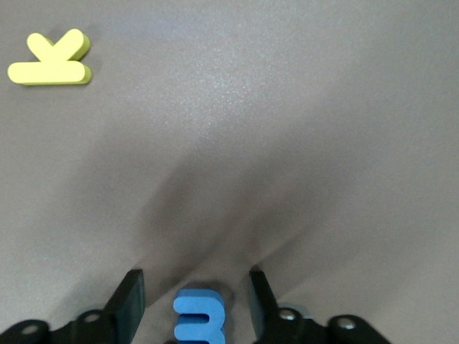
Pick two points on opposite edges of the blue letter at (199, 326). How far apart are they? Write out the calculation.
Actual size ~ 2.2 cm
Edge pixels: (175, 326), (223, 326)
Size in pixels = 223 - 175 = 48 px
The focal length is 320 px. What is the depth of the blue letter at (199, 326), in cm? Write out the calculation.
Distance from the camera = focal length * actual size / size in pixels = 320 * 2.2 / 48 = 14.7 cm
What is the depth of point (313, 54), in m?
0.14
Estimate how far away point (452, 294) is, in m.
0.15
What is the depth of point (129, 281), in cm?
14.4
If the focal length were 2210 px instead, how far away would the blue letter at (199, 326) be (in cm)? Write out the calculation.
Distance from the camera = focal length * actual size / size in pixels = 2210 * 2.2 / 48 = 101.3 cm
